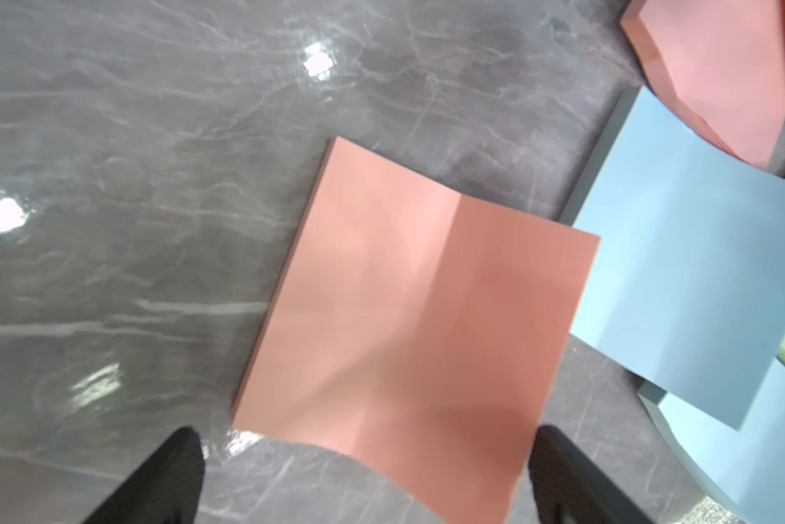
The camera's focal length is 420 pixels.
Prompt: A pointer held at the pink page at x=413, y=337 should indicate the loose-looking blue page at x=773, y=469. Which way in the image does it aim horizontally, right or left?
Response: right

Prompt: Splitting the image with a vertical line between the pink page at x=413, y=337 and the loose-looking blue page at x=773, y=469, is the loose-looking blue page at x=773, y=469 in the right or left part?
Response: right

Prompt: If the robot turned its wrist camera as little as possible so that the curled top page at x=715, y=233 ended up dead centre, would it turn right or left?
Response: right

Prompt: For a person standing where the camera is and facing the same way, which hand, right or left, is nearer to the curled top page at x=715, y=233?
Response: right

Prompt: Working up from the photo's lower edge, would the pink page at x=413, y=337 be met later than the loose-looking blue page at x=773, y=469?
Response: yes

